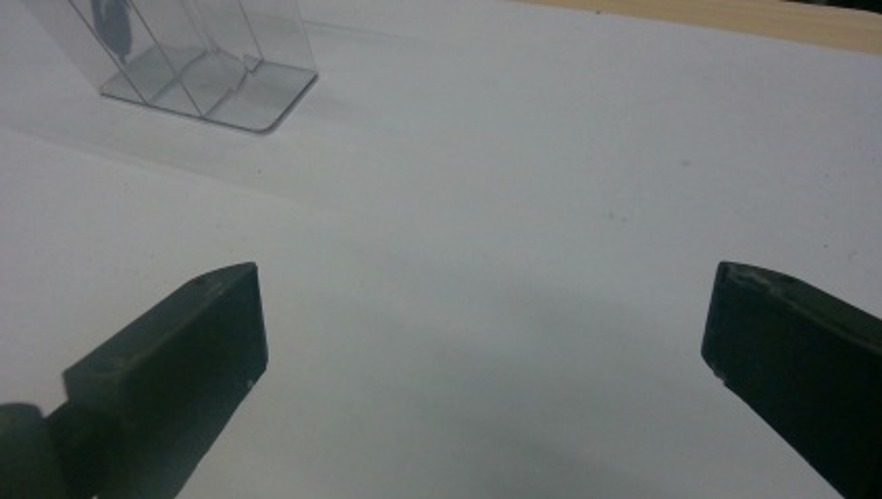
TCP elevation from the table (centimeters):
6.5
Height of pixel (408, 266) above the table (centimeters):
0.0
